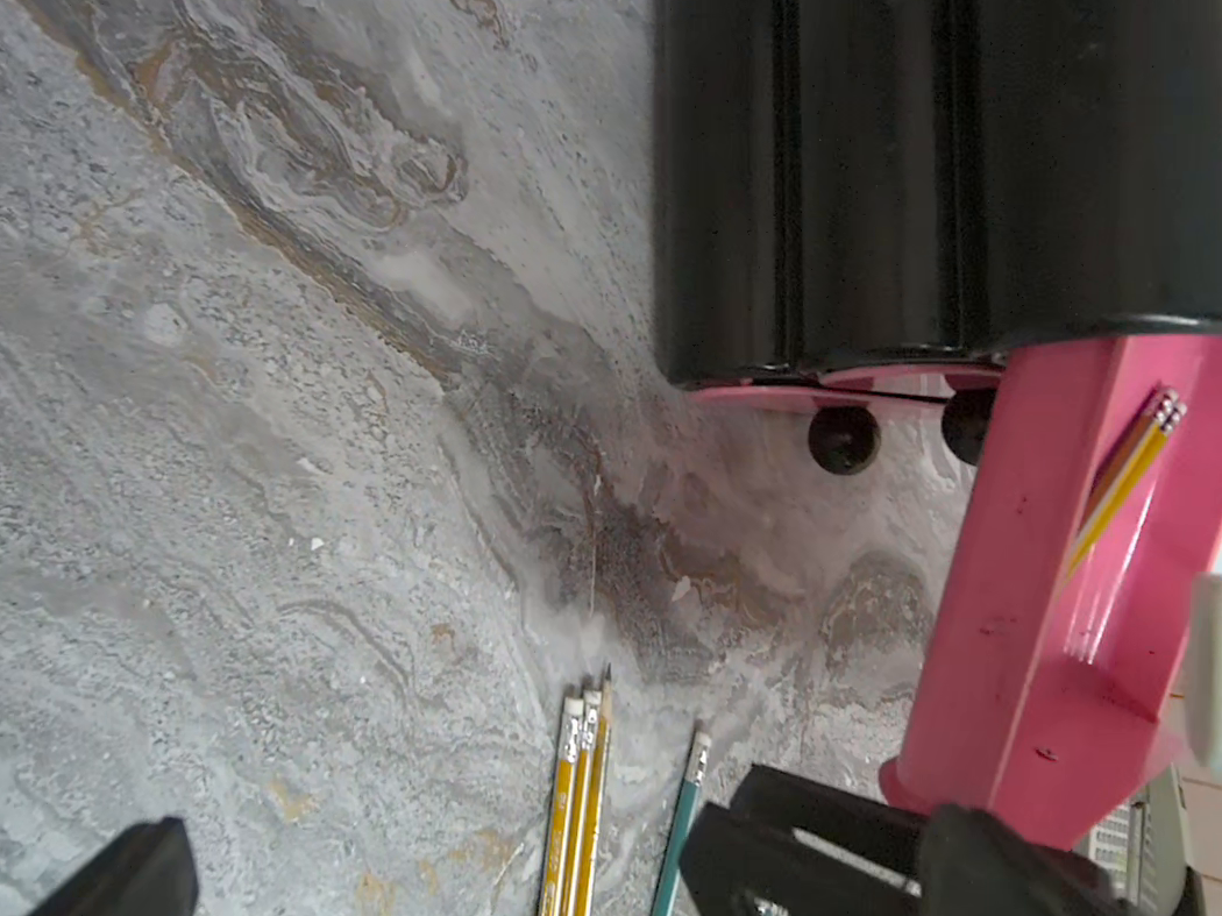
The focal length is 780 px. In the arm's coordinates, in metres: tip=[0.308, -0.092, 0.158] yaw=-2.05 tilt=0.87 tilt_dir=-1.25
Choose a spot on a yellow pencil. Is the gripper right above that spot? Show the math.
Yellow pencil: pixel (573, 708)
Going straight down, the gripper lands at: (206, 655)
Gap right in the image ≈ 0.123 m
Gap up in the image ≈ -0.031 m
Image right, in the arm's axes = (cos(yaw), sin(yaw)) = (cos(-2.05), sin(-2.05)) = (-0.461, -0.887)
Image up, in the arm's axes = (-sin(yaw), cos(yaw)) = (0.887, -0.461)
Move = gap right * image right + gap up * image up = 0.123 * (-0.461, -0.887) + (-0.031) * (0.887, -0.461) = (-0.084, -0.095) m
New position = tip + move = (0.308, -0.092) + (-0.084, -0.095) = (0.224, -0.187) m
Distance to move = sqrt((-0.084)^2 + (-0.095)^2) = 0.127 m
Lined up (within 0.02 m)? 0.127 >= 0.02, so no
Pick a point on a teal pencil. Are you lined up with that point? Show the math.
Teal pencil: pixel (697, 755)
Going straight down, the gripper lands at: (206, 655)
Gap right in the image ≈ 0.190 m
Gap up in the image ≈ -0.059 m
Image right, in the arm's axes = (cos(yaw), sin(yaw)) = (cos(-2.05), sin(-2.05)) = (-0.461, -0.887)
Image up, in the arm's axes = (-sin(yaw), cos(yaw)) = (0.887, -0.461)
Move = gap right * image right + gap up * image up = 0.190 * (-0.461, -0.887) + (-0.059) * (0.887, -0.461) = (-0.140, -0.141) m
New position = tip + move = (0.308, -0.092) + (-0.140, -0.141) = (0.168, -0.233) m
Distance to move = sqrt((-0.140)^2 + (-0.141)^2) = 0.199 m
Lined up (within 0.02 m)? 0.199 >= 0.02, so no
